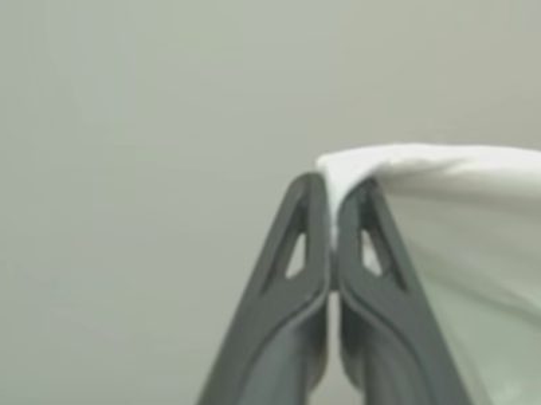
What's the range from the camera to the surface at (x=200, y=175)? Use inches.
20.9 in
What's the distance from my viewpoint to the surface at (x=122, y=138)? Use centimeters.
52.0 cm
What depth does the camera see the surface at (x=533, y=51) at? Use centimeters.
50.5 cm
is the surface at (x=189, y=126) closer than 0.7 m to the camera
yes
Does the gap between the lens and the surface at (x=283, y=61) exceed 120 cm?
no
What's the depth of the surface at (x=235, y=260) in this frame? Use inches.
21.8 in
